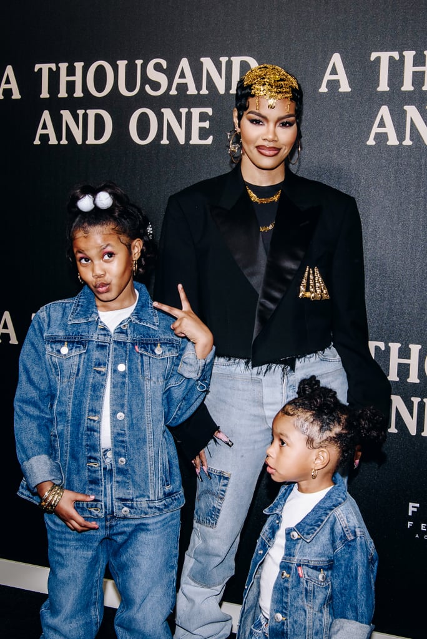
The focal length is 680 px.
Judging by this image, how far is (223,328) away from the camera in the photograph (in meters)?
2.09

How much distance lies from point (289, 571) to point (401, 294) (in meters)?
1.08

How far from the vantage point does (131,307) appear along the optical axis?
200 centimetres

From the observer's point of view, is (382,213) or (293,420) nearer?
(293,420)

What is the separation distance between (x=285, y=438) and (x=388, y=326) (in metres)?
0.84

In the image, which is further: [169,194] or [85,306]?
[169,194]

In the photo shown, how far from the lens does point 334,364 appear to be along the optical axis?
2090mm

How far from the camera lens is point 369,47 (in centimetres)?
231

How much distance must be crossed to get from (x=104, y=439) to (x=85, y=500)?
169 millimetres

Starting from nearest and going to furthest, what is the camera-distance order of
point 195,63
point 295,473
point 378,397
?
point 295,473, point 378,397, point 195,63

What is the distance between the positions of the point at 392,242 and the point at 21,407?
52.8 inches

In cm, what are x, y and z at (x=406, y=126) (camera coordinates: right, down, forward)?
(65, -65, 231)

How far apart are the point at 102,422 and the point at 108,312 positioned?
317 mm

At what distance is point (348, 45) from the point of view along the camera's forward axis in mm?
2322

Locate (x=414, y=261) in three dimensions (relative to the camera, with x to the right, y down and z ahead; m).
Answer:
(0.69, -0.20, 2.35)

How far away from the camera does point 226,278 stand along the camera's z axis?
209 centimetres

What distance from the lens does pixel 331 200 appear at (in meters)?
2.12

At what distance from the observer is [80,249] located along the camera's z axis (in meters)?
1.90

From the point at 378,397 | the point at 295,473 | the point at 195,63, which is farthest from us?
the point at 195,63

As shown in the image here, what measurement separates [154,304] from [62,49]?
126 centimetres

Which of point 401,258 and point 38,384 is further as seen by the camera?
point 401,258

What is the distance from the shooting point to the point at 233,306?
6.84 ft

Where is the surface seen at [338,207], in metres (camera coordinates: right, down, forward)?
(0.38, -0.35, 2.11)
